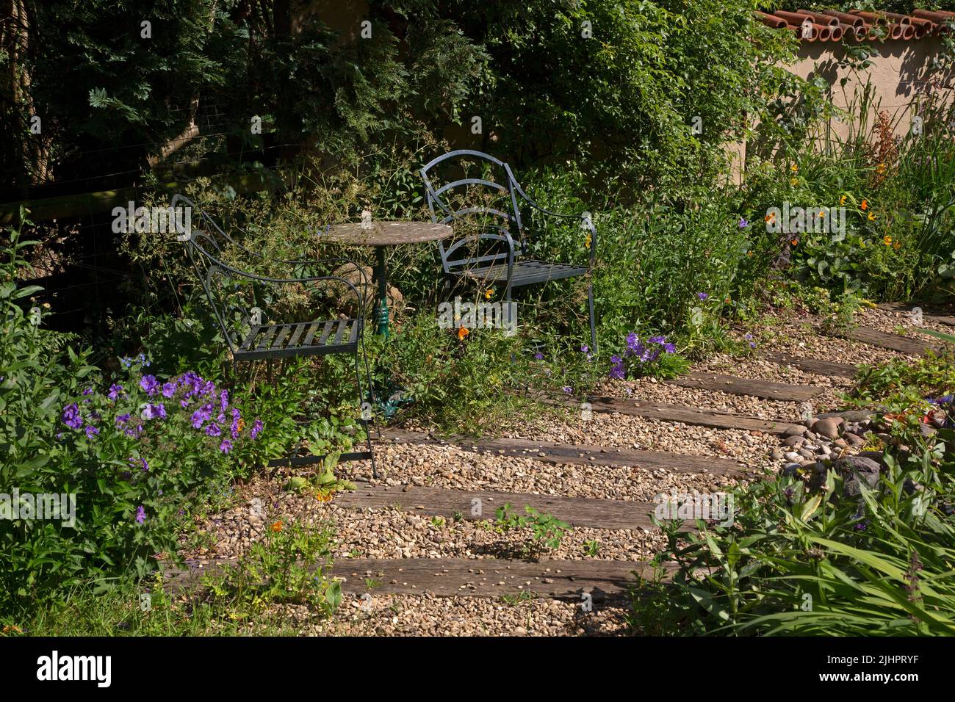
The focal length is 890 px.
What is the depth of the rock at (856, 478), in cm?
336.9
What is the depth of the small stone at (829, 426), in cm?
453.9
